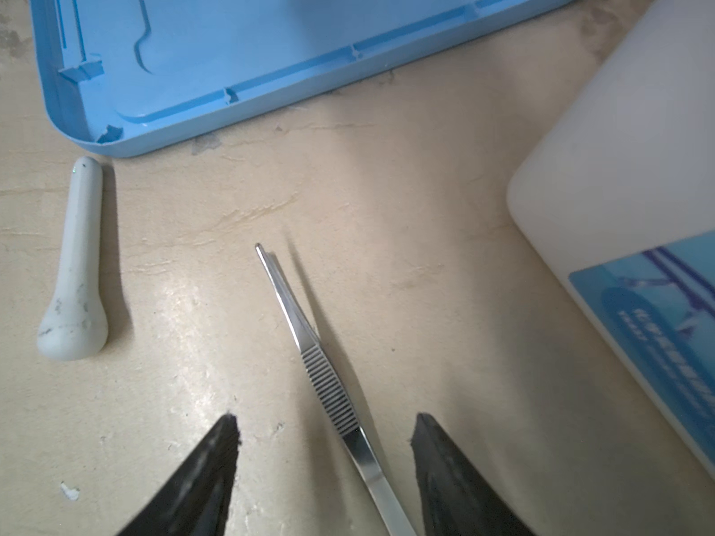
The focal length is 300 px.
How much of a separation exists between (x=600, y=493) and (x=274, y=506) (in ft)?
0.441

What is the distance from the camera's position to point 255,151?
16.2cm

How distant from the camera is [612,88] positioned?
0.095 m

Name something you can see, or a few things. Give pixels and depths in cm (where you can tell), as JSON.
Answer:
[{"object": "blue label", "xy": [691, 334]}, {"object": "bin", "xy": [645, 139], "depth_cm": 8.9}]

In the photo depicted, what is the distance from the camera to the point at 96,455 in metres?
0.123

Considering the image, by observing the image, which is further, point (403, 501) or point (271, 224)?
point (271, 224)

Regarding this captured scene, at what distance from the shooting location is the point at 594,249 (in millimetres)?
120

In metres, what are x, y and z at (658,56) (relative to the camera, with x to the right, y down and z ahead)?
(0.072, -0.048, 0.080)

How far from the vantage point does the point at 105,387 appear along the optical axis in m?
0.129

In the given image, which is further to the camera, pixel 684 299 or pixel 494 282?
pixel 494 282

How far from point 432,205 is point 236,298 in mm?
109

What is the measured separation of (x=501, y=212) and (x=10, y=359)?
0.823 feet

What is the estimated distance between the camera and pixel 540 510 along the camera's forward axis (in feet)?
0.434

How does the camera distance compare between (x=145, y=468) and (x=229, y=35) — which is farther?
(x=229, y=35)

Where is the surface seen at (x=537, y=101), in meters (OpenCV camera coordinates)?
(0.099, -0.087, 0.179)

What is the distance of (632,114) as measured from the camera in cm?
9.0

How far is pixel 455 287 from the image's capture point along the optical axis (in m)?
0.151

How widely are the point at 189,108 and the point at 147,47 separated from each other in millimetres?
50
